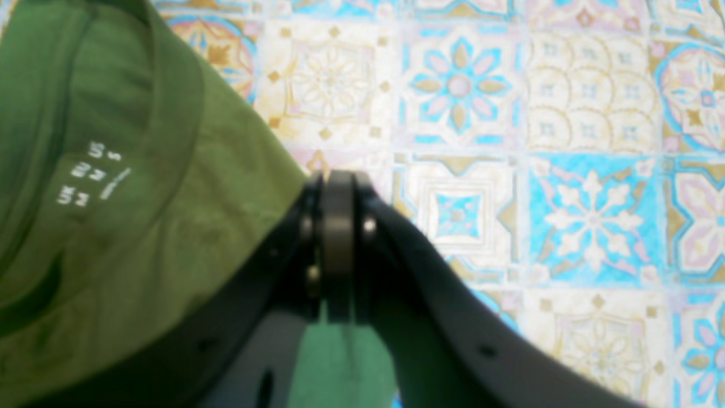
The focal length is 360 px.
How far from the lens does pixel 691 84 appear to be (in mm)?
266

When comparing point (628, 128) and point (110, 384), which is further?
point (628, 128)

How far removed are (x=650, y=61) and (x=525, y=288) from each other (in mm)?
188

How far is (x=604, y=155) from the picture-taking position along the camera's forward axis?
25.0 centimetres

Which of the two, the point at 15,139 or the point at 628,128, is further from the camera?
the point at 628,128

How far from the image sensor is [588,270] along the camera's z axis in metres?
0.234

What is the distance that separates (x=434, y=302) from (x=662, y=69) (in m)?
0.302

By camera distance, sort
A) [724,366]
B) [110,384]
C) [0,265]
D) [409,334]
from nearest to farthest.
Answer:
[110,384]
[409,334]
[0,265]
[724,366]

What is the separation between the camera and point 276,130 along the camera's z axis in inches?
9.01

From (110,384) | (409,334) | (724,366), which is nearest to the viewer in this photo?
(110,384)

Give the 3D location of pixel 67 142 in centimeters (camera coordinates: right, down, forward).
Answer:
(-16.9, -3.5, 19.7)

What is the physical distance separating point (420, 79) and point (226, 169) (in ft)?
0.461

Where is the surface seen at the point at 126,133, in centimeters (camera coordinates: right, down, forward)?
(-13.9, -4.1, 20.5)

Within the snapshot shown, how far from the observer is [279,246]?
0.276ft

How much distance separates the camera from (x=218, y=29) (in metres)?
0.238

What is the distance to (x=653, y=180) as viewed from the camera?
0.820 feet

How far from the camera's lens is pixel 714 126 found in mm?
261

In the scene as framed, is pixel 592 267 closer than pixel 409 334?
No

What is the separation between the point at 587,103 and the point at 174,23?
0.284 m

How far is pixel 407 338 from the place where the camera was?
7.8 centimetres

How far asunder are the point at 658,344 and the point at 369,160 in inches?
8.43

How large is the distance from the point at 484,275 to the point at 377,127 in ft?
0.380

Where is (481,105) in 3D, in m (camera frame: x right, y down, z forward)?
(0.080, -0.066, 0.248)
